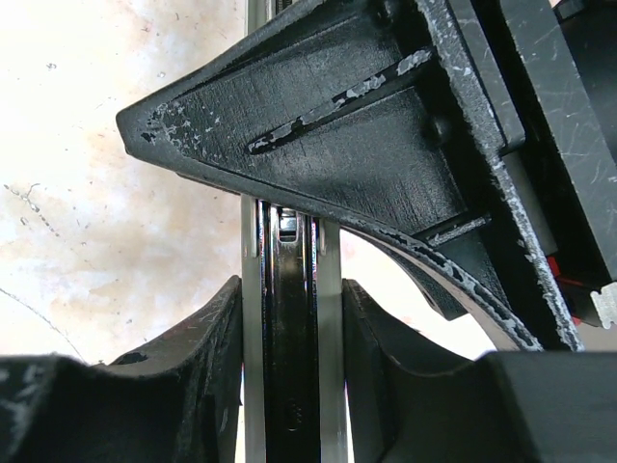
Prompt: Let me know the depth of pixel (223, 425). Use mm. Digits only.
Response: 83

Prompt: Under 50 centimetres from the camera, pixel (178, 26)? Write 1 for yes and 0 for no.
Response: 1

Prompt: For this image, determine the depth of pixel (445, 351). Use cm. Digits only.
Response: 7.8

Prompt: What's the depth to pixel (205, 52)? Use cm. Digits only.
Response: 21.9

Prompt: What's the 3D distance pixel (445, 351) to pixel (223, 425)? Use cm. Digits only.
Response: 5.1

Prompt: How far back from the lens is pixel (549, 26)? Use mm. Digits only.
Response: 78

